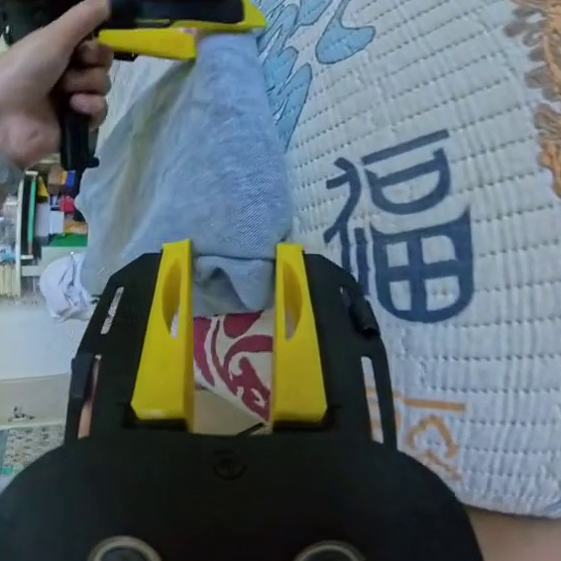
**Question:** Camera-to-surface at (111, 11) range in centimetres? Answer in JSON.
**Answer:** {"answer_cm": 10.6}

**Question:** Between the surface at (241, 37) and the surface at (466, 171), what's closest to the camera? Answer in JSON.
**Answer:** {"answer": "surface at (466, 171)"}

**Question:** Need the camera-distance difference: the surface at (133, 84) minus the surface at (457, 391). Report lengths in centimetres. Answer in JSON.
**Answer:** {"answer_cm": 33.0}

